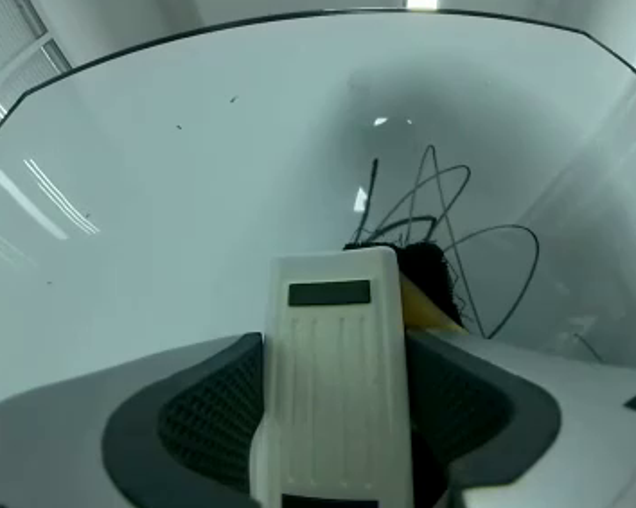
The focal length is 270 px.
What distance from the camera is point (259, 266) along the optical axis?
0.147 metres

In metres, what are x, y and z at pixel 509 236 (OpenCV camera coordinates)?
(0.116, -0.008, 0.145)

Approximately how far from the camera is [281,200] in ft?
0.548

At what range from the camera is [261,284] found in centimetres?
14.3

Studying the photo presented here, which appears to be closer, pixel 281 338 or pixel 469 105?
pixel 281 338

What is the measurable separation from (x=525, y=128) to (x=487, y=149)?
6.2 centimetres

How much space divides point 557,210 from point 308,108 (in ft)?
0.693

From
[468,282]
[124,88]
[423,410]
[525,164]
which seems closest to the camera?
[423,410]

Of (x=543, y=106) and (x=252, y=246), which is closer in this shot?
(x=252, y=246)

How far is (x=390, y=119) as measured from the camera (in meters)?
0.198

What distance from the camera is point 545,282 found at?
0.130m

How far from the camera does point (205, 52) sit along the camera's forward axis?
29.4 centimetres

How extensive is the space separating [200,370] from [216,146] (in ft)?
0.584

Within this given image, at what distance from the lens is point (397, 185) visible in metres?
0.167

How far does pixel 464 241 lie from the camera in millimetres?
146

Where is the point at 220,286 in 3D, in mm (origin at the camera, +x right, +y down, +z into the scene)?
(-52, 18, 143)

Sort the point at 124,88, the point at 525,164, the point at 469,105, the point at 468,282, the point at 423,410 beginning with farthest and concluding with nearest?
1. the point at 124,88
2. the point at 469,105
3. the point at 525,164
4. the point at 468,282
5. the point at 423,410

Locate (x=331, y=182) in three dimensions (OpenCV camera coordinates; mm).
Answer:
(9, -46, 171)

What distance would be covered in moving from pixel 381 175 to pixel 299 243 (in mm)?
73

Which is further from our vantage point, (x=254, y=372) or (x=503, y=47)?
(x=503, y=47)

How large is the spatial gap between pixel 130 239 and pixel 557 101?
0.421 meters

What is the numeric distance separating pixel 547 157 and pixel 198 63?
0.397 meters

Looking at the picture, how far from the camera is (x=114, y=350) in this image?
0.128m
